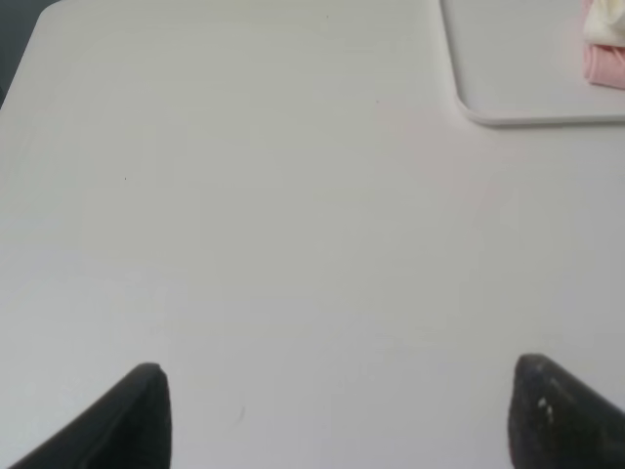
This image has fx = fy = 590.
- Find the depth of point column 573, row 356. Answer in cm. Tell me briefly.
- Close to 40.1 cm.
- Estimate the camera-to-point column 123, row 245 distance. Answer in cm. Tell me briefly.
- Roughly 45.9 cm from the viewpoint.
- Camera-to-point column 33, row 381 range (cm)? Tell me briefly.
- It's roughly 39.7 cm from the lens.
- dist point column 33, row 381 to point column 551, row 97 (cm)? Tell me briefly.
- I get 48.4 cm.
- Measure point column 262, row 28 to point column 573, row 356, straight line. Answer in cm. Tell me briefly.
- About 42.8 cm, straight-line.
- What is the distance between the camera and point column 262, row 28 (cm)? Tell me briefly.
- Its depth is about 61.2 cm.
